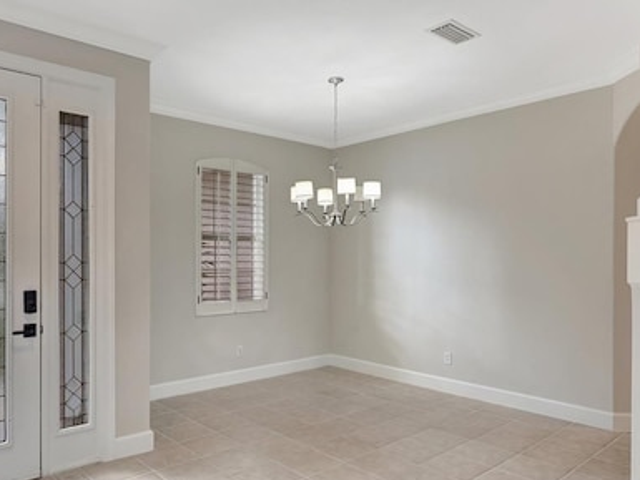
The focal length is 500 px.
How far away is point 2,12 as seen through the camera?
2.98 m

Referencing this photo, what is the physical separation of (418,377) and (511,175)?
7.85 ft

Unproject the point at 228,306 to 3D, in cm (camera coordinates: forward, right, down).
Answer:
(562, -105, 76)

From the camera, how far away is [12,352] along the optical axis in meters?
2.96

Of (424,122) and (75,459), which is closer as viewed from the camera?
(75,459)

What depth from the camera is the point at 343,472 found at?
132 inches

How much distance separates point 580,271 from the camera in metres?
4.59

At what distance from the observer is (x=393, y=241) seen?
6.04 metres

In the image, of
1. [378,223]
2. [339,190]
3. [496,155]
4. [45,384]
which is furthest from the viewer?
[378,223]

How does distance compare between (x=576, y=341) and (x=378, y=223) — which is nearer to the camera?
(x=576, y=341)

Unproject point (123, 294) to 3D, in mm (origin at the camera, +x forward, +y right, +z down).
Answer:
(3488, -1413, 397)

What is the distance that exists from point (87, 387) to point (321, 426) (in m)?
1.97

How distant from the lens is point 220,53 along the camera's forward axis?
12.7ft

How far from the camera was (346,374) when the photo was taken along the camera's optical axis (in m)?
6.18

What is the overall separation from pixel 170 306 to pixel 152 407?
1029mm

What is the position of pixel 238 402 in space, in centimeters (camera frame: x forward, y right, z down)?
(489, -82, 163)

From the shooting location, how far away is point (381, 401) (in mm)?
5074

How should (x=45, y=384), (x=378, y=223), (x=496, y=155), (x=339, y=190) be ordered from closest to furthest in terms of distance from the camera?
1. (x=45, y=384)
2. (x=339, y=190)
3. (x=496, y=155)
4. (x=378, y=223)

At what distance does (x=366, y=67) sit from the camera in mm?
4178

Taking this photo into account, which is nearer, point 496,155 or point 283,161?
point 496,155

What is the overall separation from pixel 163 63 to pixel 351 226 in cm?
328

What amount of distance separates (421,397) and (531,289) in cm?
153

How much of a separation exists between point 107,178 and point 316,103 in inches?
95.5
